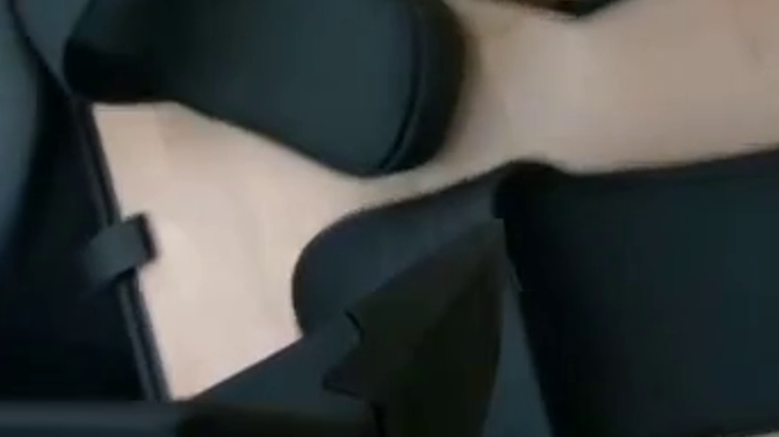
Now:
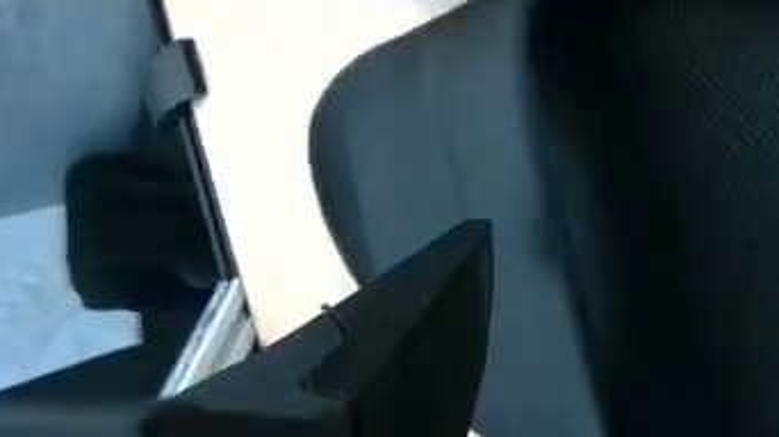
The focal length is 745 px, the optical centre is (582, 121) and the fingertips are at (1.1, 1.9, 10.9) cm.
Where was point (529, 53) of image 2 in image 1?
[497, 214]
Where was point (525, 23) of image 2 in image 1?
[493, 202]
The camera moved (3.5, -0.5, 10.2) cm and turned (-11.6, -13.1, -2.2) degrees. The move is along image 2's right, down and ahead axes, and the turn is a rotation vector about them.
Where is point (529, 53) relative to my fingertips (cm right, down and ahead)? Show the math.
Same point in image 1: (497, 214)
Lens distortion: small
With the camera's turn undone = (497, 214) rotated by (11.6, 13.1, 2.2) degrees = (668, 62)
Shift in x = 668 - 529 = 139 px
Pixels from centre = 668 - 582 = 86 px
Depth = (focal length * move right - pixels from centre * move ahead) / shift = (745 * 3.5 - 86 * 10.2) / 139 = (2607.5 - 877.2) / 139 = 1730.3 / 139 = 12.4 cm
Right of the camera = (x - centre x) * depth / focal length = (529 - 582) * 12.4 / 745 = -0.9 cm
Down from the camera = (y - centre y) * depth / focal length = (53 - 121) * 12.4 / 745 = -1.1 cm
Offset = (right, down, depth) - fingertips = (-0.9, -1.1, 12.4) - (1.1, 1.9, 10.9) = (-2.0, -3.0, 1.5) cm
Between the fingers? no
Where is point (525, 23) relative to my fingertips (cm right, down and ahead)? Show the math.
Same point in image 1: (493, 202)
Lens distortion: small
With the camera's turn undone = (493, 202) rotated by (11.6, 13.1, 2.2) degrees = (665, 50)
Shift in x = 665 - 525 = 140 px
Pixels from centre = 665 - 582 = 83 px
Depth = (focal length * move right - pixels from centre * move ahead) / shift = (745 * 3.5 - 83 * 10.2) / 140 = (2607.5 - 846.6) / 140 = 1760.9 / 140 = 12.6 cm
Right of the camera = (x - centre x) * depth / focal length = (525 - 582) * 12.6 / 745 = -1.0 cm
Down from the camera = (y - centre y) * depth / focal length = (23 - 121) * 12.6 / 745 = -1.7 cm
Offset = (right, down, depth) - fingertips = (-1.0, -1.7, 12.6) - (1.1, 1.9, 10.9) = (-2.1, -3.6, 1.7) cm
Between the fingers? no
